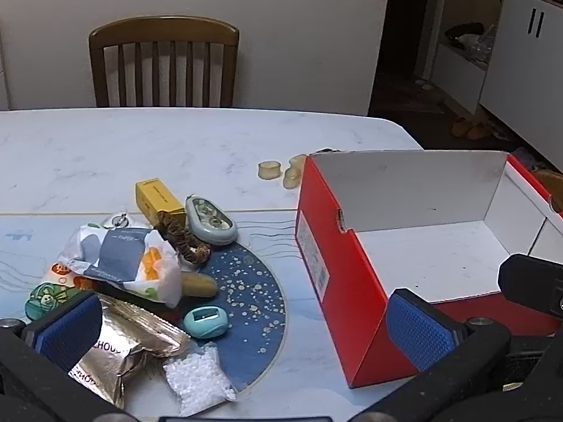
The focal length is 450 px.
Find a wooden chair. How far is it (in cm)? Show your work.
Pixel: (164, 61)
Edges: (89, 61), (237, 61)
Size in the image = 237 - 89 = 148 px
Physical size ≈ 45.1 cm
Depth = focal length * physical size / size in the image = 450 * 45.1 / 148 = 137.1 cm
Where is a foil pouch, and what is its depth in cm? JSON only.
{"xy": [126, 351], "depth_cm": 32.1}
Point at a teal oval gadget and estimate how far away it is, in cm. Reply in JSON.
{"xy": [206, 322], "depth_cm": 38.1}
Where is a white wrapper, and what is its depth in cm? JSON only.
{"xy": [123, 262], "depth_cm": 37.7}
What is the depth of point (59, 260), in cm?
37.3
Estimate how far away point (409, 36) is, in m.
3.104
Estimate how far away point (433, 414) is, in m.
0.062
